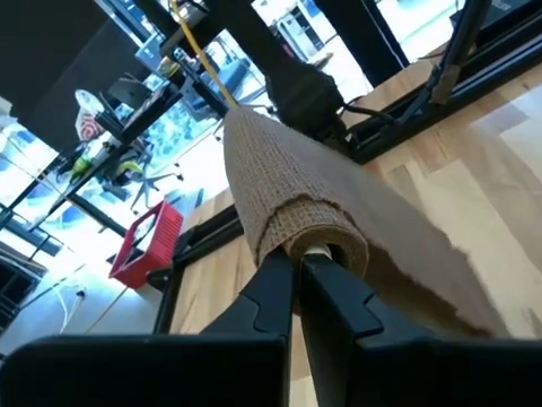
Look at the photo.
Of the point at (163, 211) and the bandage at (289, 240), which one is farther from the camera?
the point at (163, 211)
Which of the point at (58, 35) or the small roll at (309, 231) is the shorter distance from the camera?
the small roll at (309, 231)
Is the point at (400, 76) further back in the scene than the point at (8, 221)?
no
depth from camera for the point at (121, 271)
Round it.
8 feet
